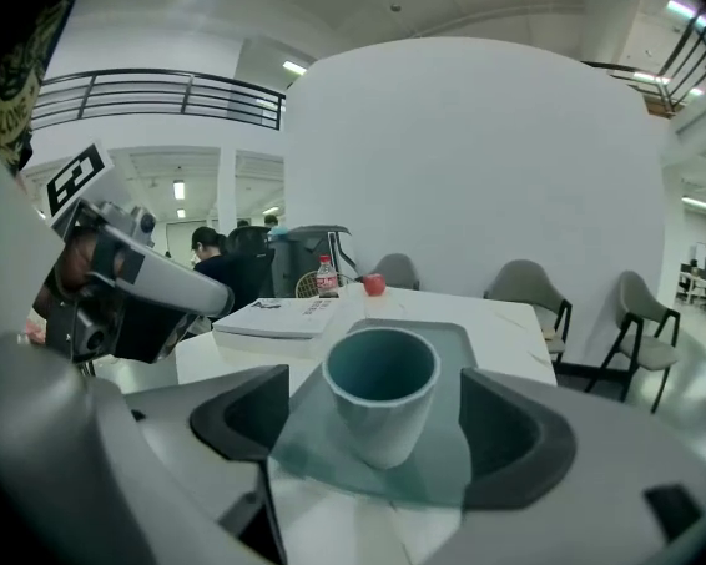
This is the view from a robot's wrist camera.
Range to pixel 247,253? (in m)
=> About 1.004 m from the camera.
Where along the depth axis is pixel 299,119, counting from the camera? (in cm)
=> Roughly 217.9 cm from the viewpoint.
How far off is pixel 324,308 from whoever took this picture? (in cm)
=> The depth is 43.7 cm.
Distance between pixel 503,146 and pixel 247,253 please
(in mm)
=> 1725 mm
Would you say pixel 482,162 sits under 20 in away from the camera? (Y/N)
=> N
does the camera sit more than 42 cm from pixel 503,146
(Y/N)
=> Y
